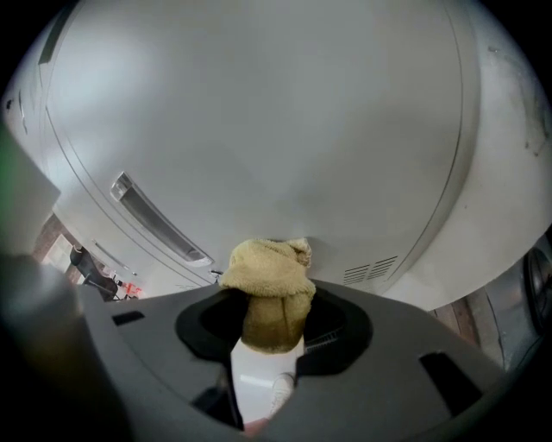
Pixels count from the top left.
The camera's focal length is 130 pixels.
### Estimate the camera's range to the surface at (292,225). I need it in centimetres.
8.4 centimetres

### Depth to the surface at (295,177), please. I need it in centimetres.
6.1 centimetres

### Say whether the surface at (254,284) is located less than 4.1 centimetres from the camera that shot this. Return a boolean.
false

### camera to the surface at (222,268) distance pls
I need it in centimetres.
13.0 centimetres

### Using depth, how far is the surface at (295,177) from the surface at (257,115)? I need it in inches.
1.3 inches

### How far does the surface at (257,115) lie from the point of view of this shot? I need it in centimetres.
4.3 centimetres

